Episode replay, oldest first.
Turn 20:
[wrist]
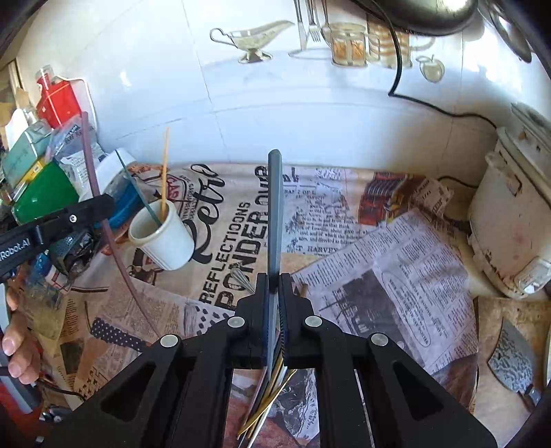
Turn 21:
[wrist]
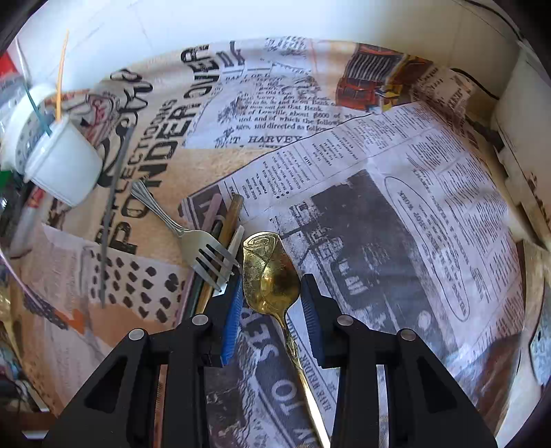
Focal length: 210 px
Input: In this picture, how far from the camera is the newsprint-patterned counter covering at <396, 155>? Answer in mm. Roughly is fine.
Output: around 159 millimetres
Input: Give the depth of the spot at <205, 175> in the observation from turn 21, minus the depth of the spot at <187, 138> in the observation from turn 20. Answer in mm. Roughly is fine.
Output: -234 millimetres
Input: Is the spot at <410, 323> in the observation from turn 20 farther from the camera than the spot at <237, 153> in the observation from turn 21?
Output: yes
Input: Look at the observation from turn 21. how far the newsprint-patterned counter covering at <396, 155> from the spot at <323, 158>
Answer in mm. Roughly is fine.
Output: around 70 millimetres
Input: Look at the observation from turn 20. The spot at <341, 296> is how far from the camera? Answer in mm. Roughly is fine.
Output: around 270 millimetres
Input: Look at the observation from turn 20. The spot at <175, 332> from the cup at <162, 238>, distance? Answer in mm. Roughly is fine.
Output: around 143 millimetres
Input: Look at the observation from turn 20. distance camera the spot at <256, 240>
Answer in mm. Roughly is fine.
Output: around 357 millimetres
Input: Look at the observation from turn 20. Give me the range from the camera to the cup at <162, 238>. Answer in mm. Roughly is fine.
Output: around 283 millimetres
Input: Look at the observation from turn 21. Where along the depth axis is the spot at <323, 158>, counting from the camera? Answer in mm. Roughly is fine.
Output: around 164 millimetres
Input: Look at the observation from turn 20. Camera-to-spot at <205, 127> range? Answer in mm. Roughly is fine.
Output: around 379 millimetres
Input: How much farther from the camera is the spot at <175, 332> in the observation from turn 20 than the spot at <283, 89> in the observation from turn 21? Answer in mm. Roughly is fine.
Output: 58 millimetres
